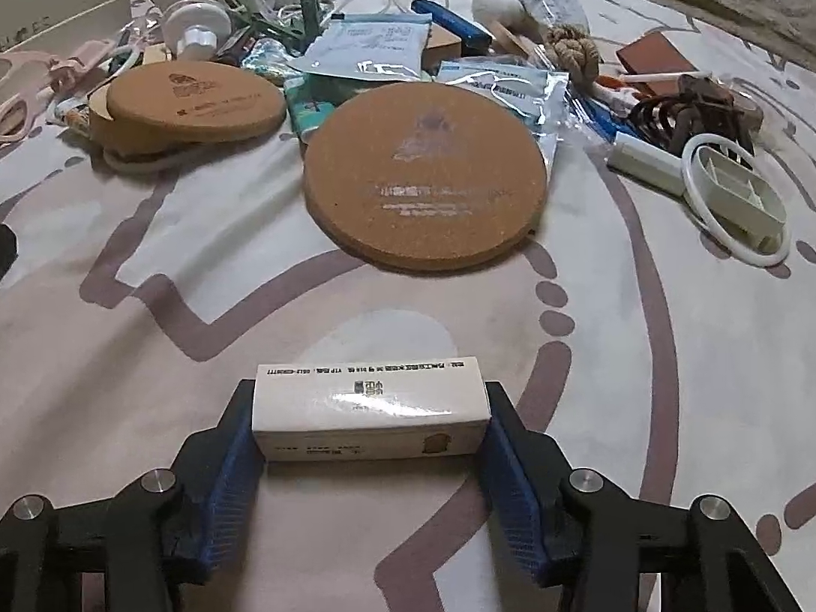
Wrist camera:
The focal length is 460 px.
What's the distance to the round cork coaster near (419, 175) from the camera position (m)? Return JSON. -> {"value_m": 0.175}
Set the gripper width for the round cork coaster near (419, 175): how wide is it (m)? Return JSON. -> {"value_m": 0.096}
